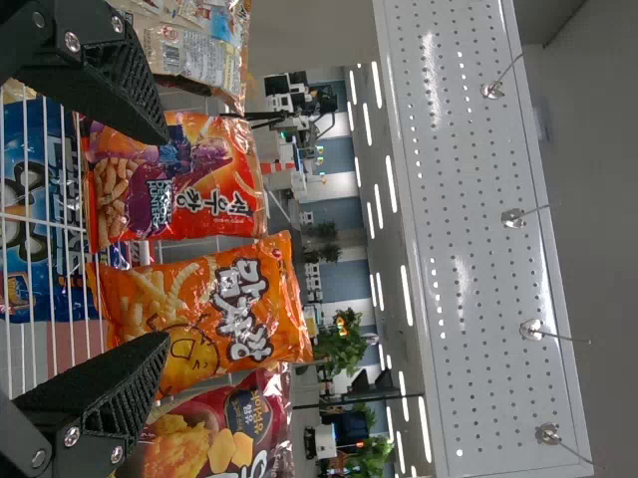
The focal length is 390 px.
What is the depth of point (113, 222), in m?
0.403
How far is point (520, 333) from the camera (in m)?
0.490
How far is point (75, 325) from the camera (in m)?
0.450
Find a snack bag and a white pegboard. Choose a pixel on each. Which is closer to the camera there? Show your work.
Snack bag: at (226, 306), depth ≈ 44.5 cm
White pegboard: at (464, 151), depth ≈ 51.5 cm
Comparison: 44.5 < 51.5
Closer: snack bag
